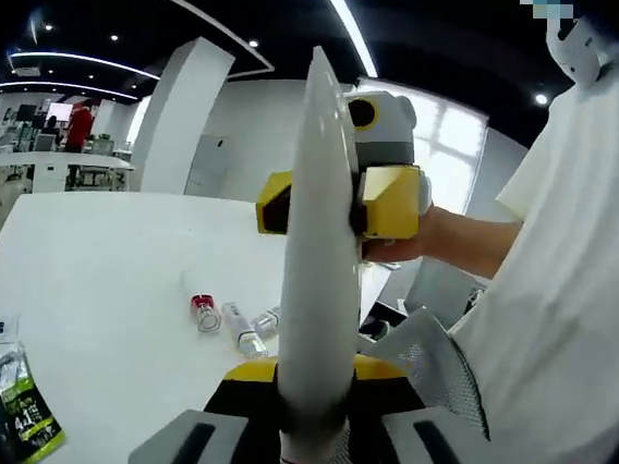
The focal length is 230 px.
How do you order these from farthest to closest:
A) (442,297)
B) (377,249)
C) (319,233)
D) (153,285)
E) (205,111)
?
1. (205,111)
2. (442,297)
3. (153,285)
4. (377,249)
5. (319,233)

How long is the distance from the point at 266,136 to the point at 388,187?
3.257 meters

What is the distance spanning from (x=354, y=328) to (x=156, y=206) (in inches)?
38.32

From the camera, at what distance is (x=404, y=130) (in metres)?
0.148

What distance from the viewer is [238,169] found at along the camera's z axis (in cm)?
314.7

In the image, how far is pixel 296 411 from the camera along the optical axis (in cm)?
6.5

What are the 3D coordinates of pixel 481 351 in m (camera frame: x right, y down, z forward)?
(0.160, 0.107, 0.147)

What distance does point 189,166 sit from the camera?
279.7 centimetres

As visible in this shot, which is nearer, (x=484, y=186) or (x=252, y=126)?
(x=484, y=186)

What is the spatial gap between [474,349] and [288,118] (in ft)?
10.531

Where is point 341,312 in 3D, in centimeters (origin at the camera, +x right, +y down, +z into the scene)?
(1.0, 2.5, 6.9)

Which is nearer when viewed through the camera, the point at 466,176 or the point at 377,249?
the point at 377,249

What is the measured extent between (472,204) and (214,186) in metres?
3.511

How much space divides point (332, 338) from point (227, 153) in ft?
11.909

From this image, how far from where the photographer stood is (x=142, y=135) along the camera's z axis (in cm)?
227.7

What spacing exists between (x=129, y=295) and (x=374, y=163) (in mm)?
404

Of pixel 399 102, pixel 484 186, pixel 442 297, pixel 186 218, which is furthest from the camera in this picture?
pixel 484 186

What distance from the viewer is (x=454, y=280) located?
107.2cm

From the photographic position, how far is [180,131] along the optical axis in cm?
244.8

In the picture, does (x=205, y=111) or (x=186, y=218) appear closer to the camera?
(x=186, y=218)

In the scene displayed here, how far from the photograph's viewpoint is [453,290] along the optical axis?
1059mm

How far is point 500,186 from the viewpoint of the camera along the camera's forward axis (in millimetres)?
1927

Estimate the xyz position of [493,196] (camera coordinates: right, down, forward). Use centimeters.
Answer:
(207.5, -44.9, 197.2)
